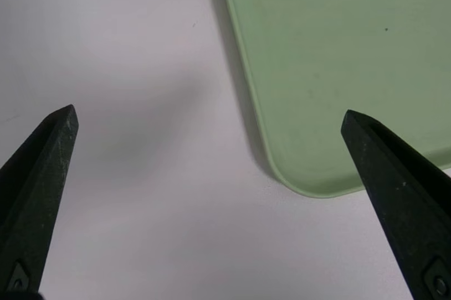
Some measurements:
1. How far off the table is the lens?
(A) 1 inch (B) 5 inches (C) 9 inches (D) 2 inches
(C) 9 inches
